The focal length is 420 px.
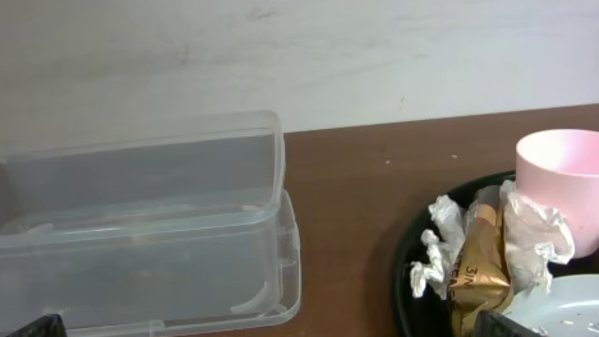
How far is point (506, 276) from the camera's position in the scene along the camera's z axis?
0.926 feet

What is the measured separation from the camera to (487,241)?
310mm

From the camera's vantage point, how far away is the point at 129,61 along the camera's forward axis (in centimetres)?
56.9

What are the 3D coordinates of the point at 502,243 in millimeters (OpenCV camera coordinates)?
(151, 56, 315)

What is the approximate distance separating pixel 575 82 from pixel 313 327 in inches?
21.17

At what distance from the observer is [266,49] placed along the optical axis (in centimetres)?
57.2

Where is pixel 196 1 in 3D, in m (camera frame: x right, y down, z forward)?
(-0.134, -0.214, 0.535)

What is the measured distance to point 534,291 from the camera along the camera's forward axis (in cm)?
28.0

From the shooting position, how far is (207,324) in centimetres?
30.5

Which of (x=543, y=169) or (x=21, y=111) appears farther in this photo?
(x=21, y=111)

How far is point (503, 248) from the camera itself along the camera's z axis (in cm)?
31.1

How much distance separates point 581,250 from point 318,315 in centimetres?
21.3

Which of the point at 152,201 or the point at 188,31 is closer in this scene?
the point at 152,201

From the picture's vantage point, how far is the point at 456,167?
1.633 ft

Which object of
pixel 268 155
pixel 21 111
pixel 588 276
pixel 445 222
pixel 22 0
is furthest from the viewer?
pixel 21 111

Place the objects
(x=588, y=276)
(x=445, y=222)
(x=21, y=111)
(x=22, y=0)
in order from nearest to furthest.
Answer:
(x=588, y=276) → (x=445, y=222) → (x=22, y=0) → (x=21, y=111)

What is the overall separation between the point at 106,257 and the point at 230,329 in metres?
0.106

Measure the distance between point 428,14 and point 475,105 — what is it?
0.501ft

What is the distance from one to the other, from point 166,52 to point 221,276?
385mm

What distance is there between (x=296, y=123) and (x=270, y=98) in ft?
0.181

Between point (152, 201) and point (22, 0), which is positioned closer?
point (152, 201)

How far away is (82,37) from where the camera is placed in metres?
0.550

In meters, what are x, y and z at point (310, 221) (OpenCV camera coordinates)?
(0.011, 0.055, 0.425)
